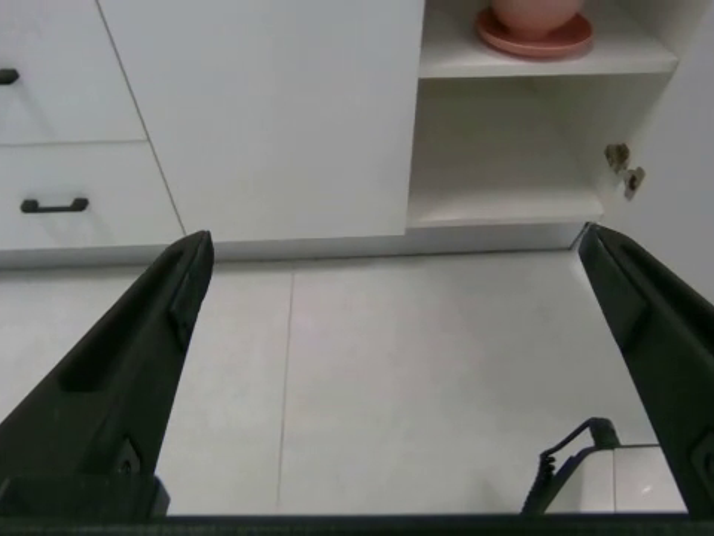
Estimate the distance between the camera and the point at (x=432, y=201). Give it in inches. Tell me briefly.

The depth is 35.4 in.

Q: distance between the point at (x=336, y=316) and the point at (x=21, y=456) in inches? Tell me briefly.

roughly 31.9 in

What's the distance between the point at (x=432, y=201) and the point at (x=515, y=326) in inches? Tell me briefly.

Around 10.6 in, point to point.

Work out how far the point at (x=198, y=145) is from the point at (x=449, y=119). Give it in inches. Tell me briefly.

That's roughly 22.6 in.

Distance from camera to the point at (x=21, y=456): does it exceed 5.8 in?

No

